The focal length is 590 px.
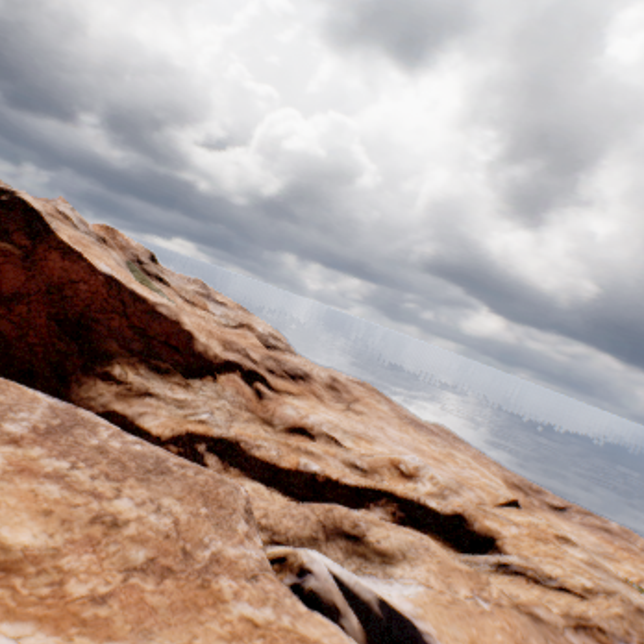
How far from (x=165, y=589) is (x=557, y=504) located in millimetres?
45264

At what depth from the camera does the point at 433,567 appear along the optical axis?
855 inches

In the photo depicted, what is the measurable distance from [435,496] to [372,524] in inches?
433

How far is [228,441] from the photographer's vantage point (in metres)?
31.2

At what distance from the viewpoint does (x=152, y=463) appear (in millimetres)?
19687

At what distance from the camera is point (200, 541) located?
17.2 meters

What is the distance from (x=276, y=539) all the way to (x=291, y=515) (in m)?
1.30

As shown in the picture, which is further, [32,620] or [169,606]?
[169,606]

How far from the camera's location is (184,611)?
14771 millimetres

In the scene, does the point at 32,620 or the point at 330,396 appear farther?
the point at 330,396

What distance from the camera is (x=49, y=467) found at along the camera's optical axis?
17538 mm

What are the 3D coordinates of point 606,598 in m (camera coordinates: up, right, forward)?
(-11.84, 11.96, 28.55)

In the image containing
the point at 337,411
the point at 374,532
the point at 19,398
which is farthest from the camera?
the point at 337,411

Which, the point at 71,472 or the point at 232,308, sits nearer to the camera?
the point at 71,472

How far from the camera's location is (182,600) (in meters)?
15.0

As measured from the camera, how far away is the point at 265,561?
17.7 m

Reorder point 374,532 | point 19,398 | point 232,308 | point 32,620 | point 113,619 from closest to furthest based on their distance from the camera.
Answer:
point 32,620, point 113,619, point 19,398, point 374,532, point 232,308

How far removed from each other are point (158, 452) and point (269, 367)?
2258 centimetres

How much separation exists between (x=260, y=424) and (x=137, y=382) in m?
8.25

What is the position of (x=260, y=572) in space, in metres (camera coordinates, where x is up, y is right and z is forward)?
(-6.94, -1.85, 17.00)

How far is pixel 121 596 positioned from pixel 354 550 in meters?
9.13

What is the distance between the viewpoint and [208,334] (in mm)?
40210

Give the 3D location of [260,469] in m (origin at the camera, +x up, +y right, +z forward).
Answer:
(-7.42, -3.35, 30.58)
